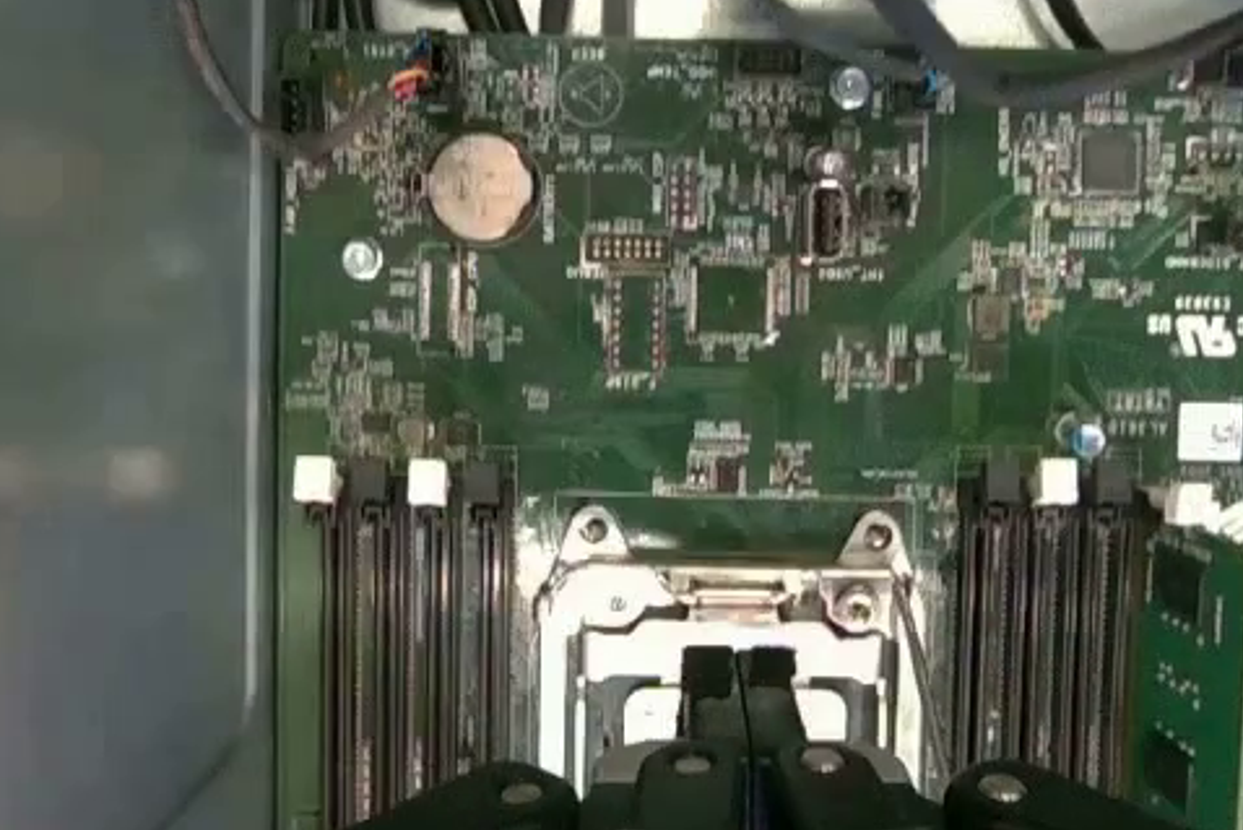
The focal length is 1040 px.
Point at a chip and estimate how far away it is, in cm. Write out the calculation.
Location: (1111, 162)
Edge pixels: (1110, 128), (1110, 193)
Size in the image = 193 − 128 = 65 px
Actual size ≈ 1.3 cm
Depth = focal length × actual size ÷ size in the image = 1040 × 1.3 ÷ 65 = 20.8 cm
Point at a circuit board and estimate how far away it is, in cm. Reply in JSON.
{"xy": [747, 297], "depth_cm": 20.3}
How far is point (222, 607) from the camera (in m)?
0.18
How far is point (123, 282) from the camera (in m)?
0.15
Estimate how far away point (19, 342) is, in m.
0.12
